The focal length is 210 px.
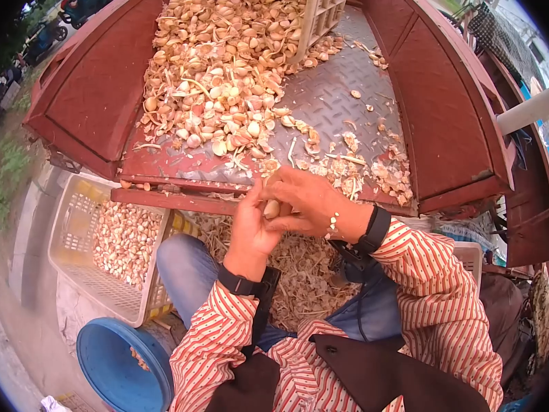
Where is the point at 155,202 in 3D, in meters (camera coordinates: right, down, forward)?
(-0.218, -0.008, 0.342)

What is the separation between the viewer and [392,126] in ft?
1.390

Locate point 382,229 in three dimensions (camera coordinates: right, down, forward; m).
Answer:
(0.134, 0.029, 0.236)

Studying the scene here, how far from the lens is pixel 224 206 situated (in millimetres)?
357

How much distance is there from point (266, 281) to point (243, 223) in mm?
95

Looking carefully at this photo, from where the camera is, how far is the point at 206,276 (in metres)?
0.388

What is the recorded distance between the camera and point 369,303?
336 mm

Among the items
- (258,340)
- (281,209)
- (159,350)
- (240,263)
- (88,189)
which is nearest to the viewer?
(240,263)

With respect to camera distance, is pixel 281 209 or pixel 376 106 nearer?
pixel 281 209

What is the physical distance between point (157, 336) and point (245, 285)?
1.511 feet

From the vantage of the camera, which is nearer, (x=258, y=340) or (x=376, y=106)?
(x=258, y=340)

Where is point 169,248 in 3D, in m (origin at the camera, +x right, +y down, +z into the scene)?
(-0.213, 0.085, 0.384)

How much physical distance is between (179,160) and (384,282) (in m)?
0.450

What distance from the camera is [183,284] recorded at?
36.8 cm

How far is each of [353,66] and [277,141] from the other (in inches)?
14.11

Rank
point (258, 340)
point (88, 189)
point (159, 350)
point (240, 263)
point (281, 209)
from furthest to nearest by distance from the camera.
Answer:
1. point (88, 189)
2. point (159, 350)
3. point (258, 340)
4. point (281, 209)
5. point (240, 263)

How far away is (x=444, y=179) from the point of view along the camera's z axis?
0.271m

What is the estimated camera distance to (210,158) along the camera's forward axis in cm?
36.4

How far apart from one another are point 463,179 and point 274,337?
1.493 feet

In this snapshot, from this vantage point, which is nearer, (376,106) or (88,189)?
(376,106)

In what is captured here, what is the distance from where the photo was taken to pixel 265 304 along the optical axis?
301 millimetres

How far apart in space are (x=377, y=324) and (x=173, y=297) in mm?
412

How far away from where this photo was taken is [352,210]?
0.242 m
